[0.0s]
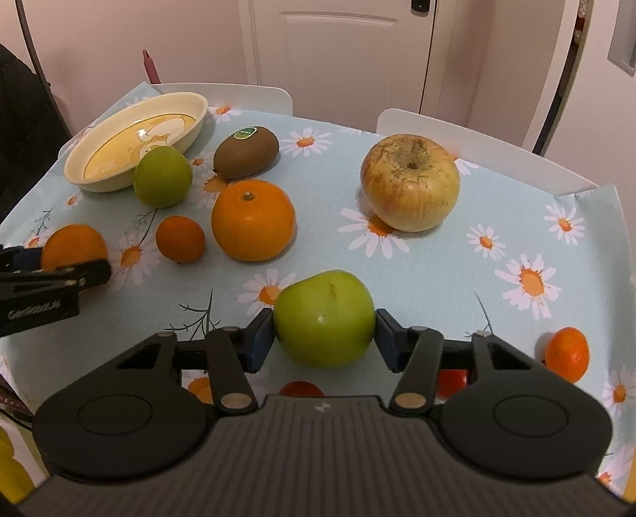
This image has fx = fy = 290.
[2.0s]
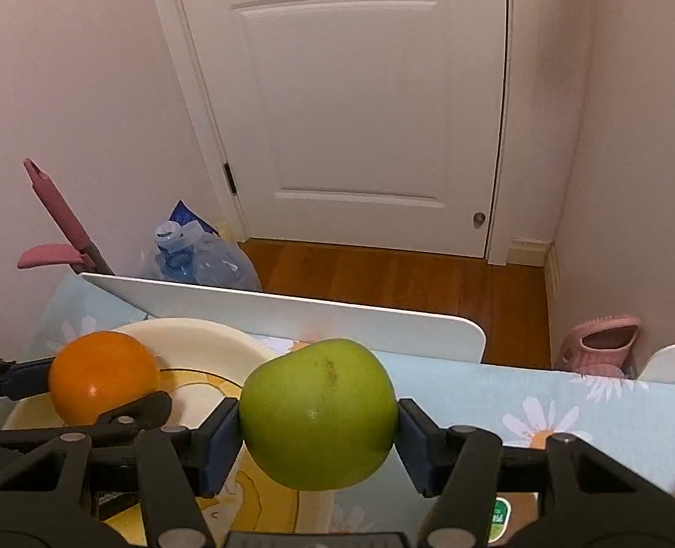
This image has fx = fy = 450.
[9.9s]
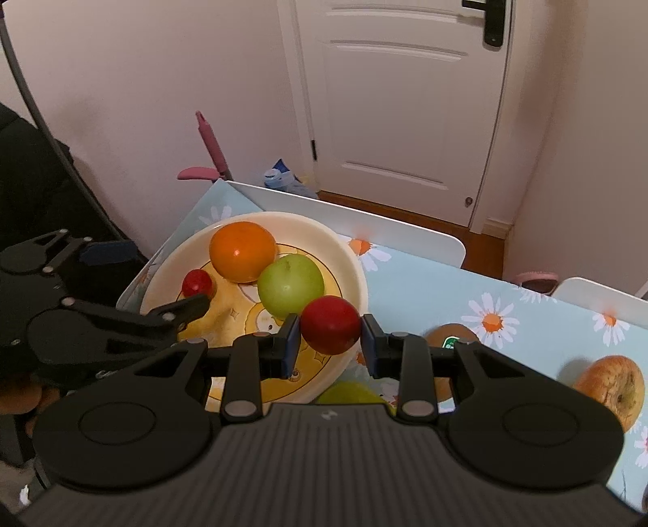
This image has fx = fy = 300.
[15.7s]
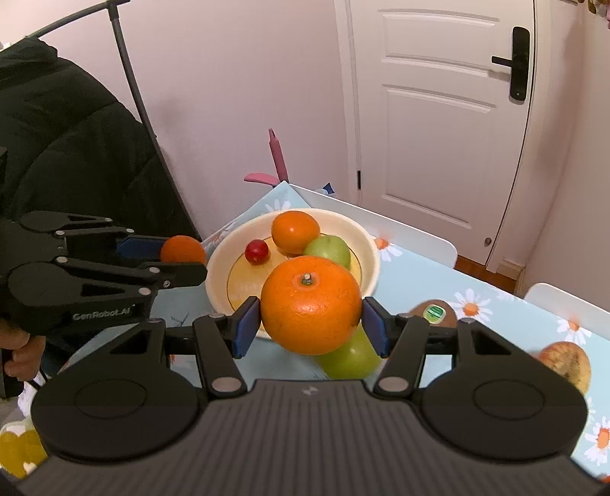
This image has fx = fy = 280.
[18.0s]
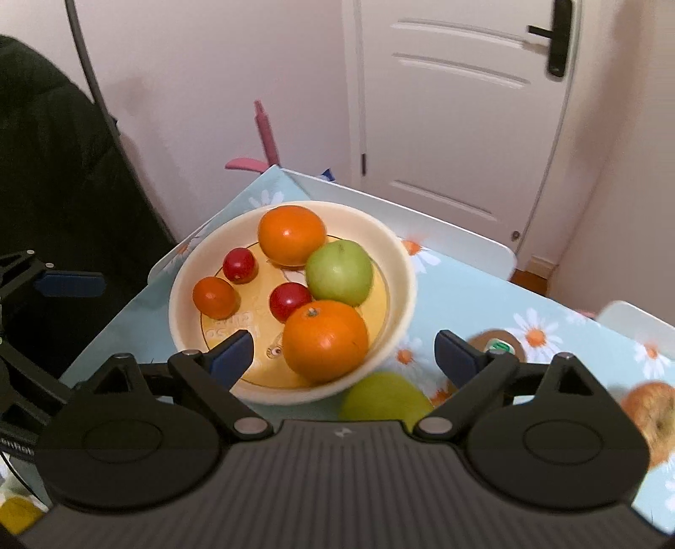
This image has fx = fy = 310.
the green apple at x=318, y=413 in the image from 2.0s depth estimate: 11.2 cm
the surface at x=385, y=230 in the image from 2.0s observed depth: 135.0 cm
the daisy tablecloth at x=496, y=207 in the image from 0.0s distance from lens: 23.9 cm
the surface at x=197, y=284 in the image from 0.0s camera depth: 19.2 cm
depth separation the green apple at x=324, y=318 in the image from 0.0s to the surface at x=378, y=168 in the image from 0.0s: 7.5 cm
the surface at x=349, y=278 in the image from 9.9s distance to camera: 24.7 cm
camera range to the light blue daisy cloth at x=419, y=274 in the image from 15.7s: 32.0 cm
